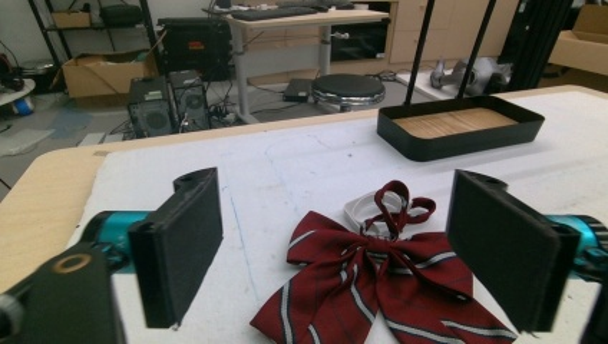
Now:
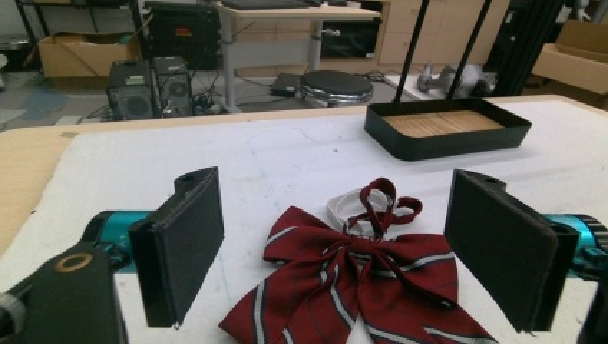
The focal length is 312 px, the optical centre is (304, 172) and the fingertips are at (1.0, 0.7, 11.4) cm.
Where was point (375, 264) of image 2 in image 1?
[392, 262]
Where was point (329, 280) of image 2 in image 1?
[349, 279]
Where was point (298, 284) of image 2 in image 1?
[321, 283]
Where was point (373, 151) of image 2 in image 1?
[386, 154]
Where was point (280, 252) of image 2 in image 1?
[302, 255]
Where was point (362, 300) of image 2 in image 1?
[381, 296]
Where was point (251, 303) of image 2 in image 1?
[278, 302]
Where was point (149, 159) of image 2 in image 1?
[175, 173]
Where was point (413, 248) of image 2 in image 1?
[427, 246]
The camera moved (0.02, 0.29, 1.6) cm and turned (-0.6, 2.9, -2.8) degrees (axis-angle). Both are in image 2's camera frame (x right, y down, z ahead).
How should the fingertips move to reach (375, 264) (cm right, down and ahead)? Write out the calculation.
Match in image 1: (392, 262)
Lens distortion: small
Corrected for the turn = (392, 262) rotated by (0.6, -2.9, 2.8) degrees = (371, 261)
Shift in x = 371 − 375 = -4 px, too small to triangulate
Depth ≈ 20.5 cm
Right of the camera = (x − centre x) × depth / focal length = (375 − 304) × 20.5 / 312 = 4.7 cm
Down from the camera = (y − centre y) × depth / focal length = (264 − 172) × 20.5 / 312 = 6.0 cm
Offset = (right, down, depth) − fingertips = (4.7, 6.0, 20.5) − (1.0, 0.7, 11.4) = (3.7, 5.3, 9.1) cm
Would closing now pinch that exact spot? no
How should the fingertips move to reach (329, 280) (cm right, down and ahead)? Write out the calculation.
Match in image 1: (349, 279)
Lens distortion: small
Corrected for the turn = (349, 279) rotated by (0.6, -2.9, 2.8) degrees = (328, 276)
Shift in y = 276 − 280 = -4 px, too small to triangulate
Depth ≈ 19.2 cm
Right of the camera = (x − centre x) × depth / focal length = (329 − 304) × 19.2 / 312 = 1.5 cm
Down from the camera = (y − centre y) × depth / focal length = (280 − 172) × 19.2 / 312 = 6.6 cm
Offset = (right, down, depth) − fingertips = (1.5, 6.6, 19.2) − (1.0, 0.7, 11.4) = (0.5, 5.9, 7.8) cm
Would closing now pinch that exact spot? no
